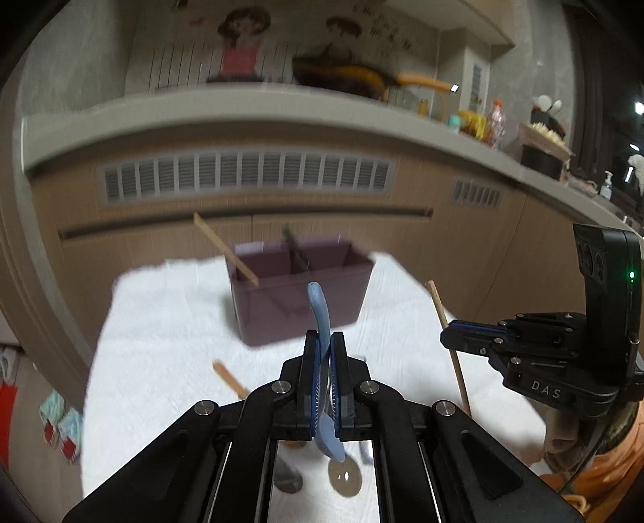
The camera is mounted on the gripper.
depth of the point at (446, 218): 610 millimeters
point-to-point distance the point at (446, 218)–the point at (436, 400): 504 millimeters
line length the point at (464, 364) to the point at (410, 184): 396 millimeters
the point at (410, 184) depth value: 516 millimeters
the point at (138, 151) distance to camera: 292 millimeters
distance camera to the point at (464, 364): 318 millimeters
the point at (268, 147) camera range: 378 millimeters
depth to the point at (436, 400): 265 millimeters
